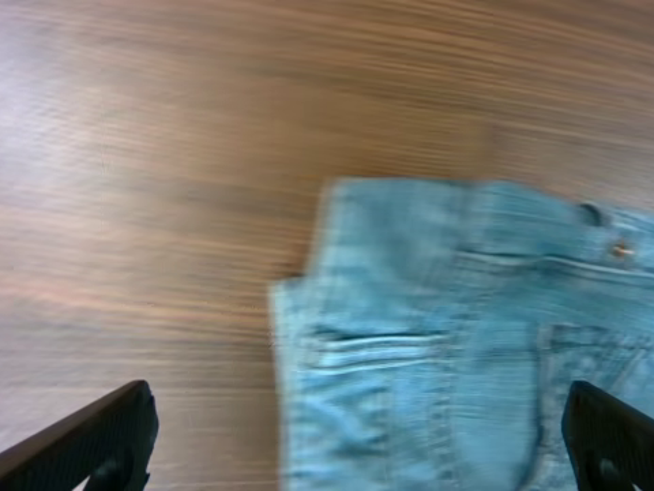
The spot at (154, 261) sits 173 mm from the camera.
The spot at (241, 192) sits 175 mm from the camera.
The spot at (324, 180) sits 178 mm from the camera.
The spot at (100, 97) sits 166 mm from the camera.
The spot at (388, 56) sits 176 mm from the camera.
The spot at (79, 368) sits 174 mm from the camera.
